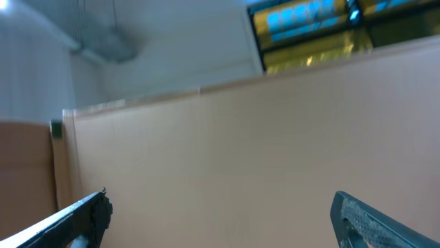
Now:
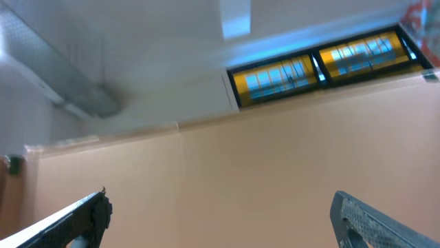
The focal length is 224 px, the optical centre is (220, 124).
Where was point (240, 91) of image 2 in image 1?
[260, 32]
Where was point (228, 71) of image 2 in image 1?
[249, 8]
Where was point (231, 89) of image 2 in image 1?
[250, 30]
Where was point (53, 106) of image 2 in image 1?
[70, 52]
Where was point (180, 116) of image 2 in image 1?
[197, 61]
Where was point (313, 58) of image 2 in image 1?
out of view
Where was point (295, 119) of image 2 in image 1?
[318, 84]
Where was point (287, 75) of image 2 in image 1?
[314, 12]
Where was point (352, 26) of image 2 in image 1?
out of view
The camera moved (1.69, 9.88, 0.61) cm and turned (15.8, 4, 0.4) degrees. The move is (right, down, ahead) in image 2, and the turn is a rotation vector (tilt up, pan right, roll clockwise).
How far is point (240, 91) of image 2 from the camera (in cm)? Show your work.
Same point in image 1: (260, 32)
Lens distortion: small
With the camera's turn undone = (260, 32) rotated by (-15.8, -4, -0.4) degrees = (241, 99)
Shift in y = 99 - 91 = 8 px, too small to triangulate
Estimated depth: about 288.9 cm
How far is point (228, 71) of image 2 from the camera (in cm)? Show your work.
Same point in image 1: (249, 8)
Lens distortion: small
With the camera's turn undone = (249, 8) rotated by (-15.8, -4, -0.4) degrees = (231, 78)
Shift in y = 78 - 71 = 7 px, too small to triangulate
Estimated depth: about 301.4 cm
